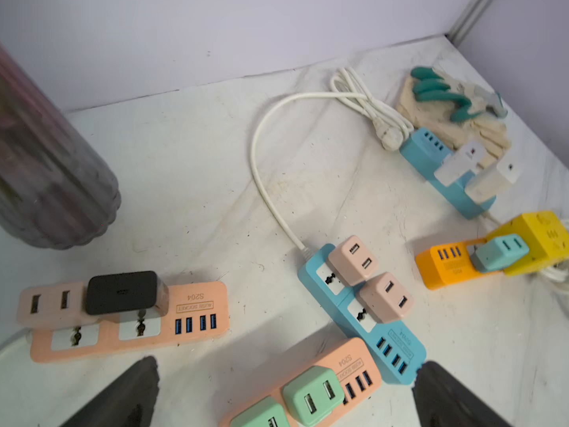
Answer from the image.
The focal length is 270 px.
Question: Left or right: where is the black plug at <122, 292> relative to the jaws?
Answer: left

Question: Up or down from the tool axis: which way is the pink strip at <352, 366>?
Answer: down

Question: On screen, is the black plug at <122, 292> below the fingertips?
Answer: no

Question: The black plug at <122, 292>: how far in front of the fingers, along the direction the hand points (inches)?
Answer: approx. 3.8 inches

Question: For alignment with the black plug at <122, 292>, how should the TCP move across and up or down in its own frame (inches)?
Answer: left 5.0 inches / down 1.8 inches

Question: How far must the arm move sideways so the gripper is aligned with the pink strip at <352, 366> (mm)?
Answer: right 63 millimeters

